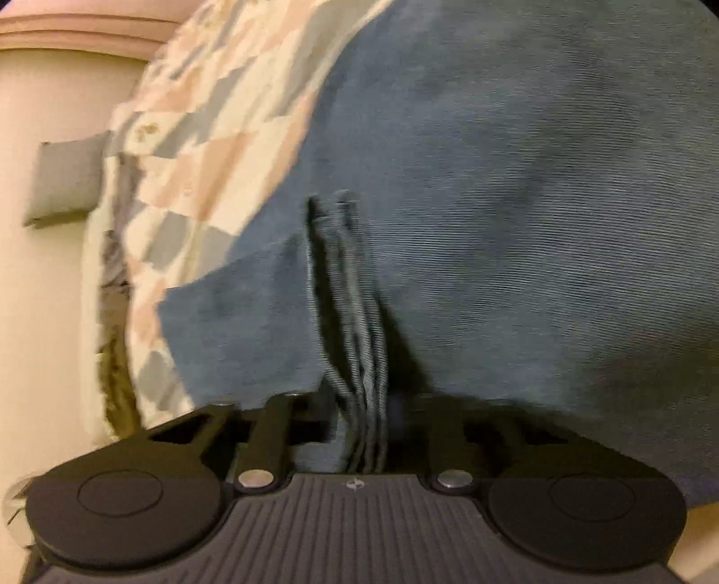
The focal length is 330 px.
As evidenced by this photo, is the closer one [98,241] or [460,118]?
[460,118]

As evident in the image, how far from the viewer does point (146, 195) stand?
0.65m

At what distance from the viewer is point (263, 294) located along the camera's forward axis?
0.563ft

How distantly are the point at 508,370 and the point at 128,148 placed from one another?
943mm

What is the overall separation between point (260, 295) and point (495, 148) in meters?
0.13

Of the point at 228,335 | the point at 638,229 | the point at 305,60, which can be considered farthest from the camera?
the point at 305,60

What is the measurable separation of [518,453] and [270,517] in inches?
2.05

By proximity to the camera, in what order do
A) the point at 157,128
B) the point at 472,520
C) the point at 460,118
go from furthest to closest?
the point at 157,128 > the point at 460,118 > the point at 472,520

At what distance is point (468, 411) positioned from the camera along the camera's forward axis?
0.277ft

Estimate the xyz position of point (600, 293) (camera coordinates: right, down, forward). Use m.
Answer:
(0.072, -0.003, 0.081)

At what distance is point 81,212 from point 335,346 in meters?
1.56

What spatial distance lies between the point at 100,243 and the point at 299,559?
54.70 inches

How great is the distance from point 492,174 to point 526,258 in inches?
1.13

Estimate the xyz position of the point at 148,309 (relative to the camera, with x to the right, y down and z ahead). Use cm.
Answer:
(-39.4, 0.9, 54.1)

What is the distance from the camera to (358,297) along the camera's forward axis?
0.413 ft

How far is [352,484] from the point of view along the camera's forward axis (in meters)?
0.06

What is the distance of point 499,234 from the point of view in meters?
0.10

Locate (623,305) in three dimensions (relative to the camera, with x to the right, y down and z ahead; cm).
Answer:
(7.8, 0.0, 7.6)

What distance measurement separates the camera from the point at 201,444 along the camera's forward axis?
0.07 metres

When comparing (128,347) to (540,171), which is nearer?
(540,171)

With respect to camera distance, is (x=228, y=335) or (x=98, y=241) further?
(x=98, y=241)

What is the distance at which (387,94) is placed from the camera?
12.2 centimetres

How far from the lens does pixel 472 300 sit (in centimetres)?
11.1
